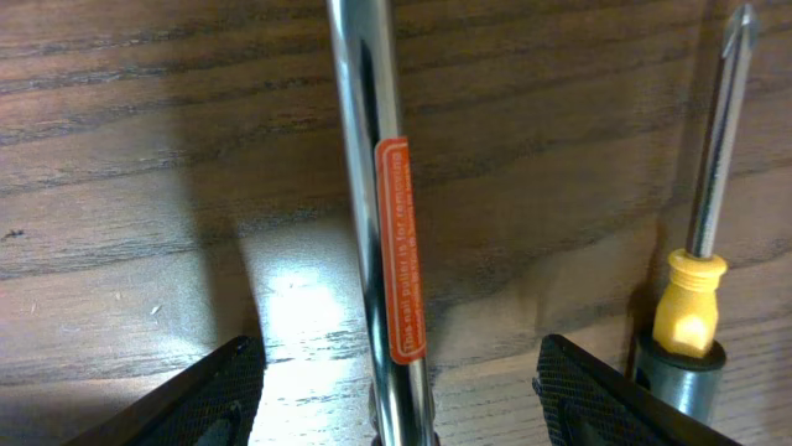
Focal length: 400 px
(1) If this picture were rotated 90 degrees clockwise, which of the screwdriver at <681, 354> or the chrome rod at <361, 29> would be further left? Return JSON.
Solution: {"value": "the screwdriver"}
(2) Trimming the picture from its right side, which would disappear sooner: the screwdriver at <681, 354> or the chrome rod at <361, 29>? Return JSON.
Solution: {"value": "the screwdriver"}
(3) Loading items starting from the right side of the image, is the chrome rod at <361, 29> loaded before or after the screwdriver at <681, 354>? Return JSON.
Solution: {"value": "after"}
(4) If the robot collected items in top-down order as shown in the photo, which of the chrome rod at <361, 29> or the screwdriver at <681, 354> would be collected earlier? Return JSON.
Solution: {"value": "the chrome rod"}
